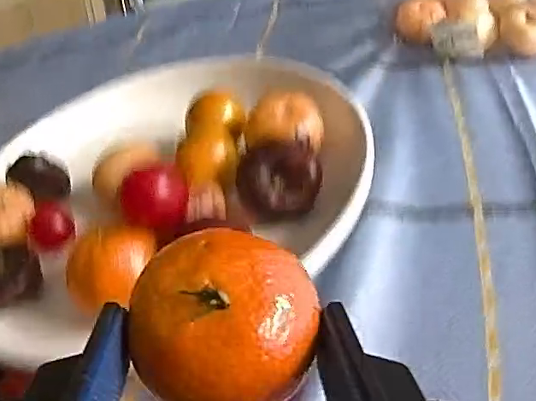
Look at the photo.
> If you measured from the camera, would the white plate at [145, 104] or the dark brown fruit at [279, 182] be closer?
Of the white plate at [145, 104] and the dark brown fruit at [279, 182], the shallower in depth is the dark brown fruit.
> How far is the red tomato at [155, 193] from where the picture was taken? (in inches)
The red tomato at [155, 193] appears at a camera distance of 8.6 inches.
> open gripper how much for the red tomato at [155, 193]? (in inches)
To grasp the red tomato at [155, 193], the gripper must open about 1.2 inches.
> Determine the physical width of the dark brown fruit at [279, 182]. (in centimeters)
The true width of the dark brown fruit at [279, 182] is 4.2 centimeters.
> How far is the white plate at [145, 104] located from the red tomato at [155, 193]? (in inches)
A straight line from the white plate at [145, 104] to the red tomato at [155, 193] would be 7.0 inches long.
